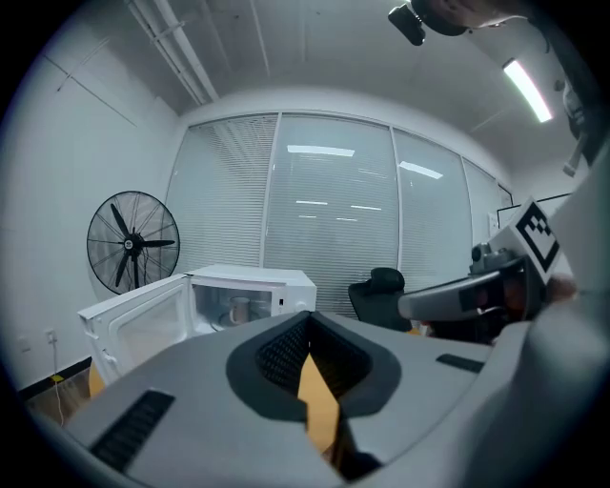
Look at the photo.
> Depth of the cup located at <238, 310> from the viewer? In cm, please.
approximately 48.0 cm
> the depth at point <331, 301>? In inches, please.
approximately 41.3 in
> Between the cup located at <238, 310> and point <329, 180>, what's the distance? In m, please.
approximately 1.055 m
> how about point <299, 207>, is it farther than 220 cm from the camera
no
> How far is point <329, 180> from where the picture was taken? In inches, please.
approximately 42.6 in
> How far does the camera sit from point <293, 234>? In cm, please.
approximately 106.2 cm
